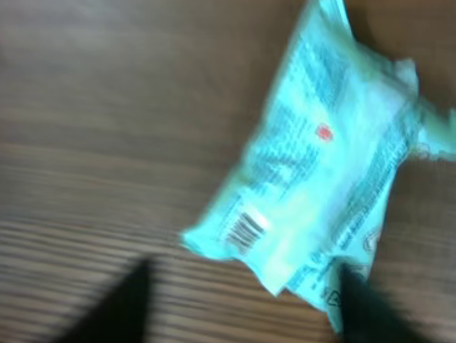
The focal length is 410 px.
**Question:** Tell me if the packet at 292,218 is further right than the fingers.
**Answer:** Yes

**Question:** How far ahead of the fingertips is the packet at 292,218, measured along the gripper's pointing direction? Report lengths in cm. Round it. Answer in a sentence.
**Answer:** Depth-wise, along the approach, the packet at 292,218 lies in front of the fingers by 5 cm.

